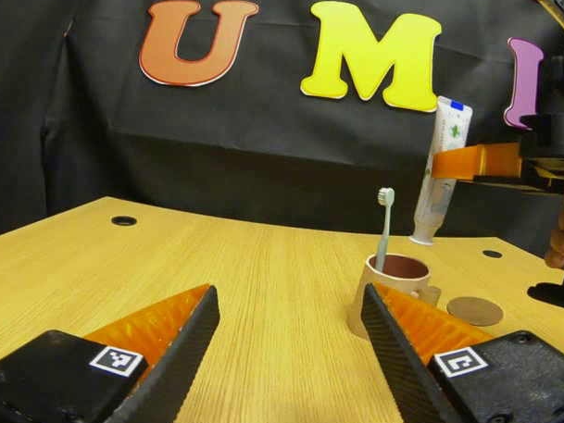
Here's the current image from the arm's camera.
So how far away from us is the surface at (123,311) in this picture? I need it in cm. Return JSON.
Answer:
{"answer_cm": 27.7}
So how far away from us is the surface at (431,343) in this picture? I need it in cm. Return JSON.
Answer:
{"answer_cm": 9.1}
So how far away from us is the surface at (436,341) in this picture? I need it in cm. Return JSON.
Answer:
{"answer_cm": 9.2}
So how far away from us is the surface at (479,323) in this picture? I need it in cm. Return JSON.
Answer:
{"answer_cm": 30.5}
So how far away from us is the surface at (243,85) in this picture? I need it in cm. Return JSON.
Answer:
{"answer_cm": 61.5}
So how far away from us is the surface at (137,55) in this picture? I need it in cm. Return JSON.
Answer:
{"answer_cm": 59.0}
